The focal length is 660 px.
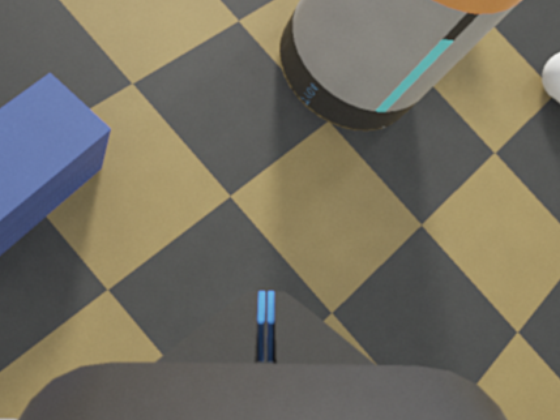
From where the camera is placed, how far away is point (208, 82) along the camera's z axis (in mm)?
273

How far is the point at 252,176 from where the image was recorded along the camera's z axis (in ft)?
0.86

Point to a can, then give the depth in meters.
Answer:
[397,25], 0.223 meters

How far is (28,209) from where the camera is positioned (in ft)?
0.68

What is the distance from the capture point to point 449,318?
0.27m

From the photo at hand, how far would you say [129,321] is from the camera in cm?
22.7

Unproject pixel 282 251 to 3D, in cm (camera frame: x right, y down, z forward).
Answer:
(0.1, 1.6, 25.6)

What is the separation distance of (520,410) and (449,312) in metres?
0.05

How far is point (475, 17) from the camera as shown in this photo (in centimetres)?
21.6

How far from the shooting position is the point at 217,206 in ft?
0.83

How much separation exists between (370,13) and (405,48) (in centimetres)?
1.8

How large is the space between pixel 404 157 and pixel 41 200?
0.15 m

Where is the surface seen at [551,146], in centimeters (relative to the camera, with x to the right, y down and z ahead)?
(13.2, -3.1, 32.5)

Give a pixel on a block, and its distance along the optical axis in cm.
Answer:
[12, 174], 20.0 cm

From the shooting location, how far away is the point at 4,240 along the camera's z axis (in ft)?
0.70

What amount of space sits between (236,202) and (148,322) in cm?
5.8
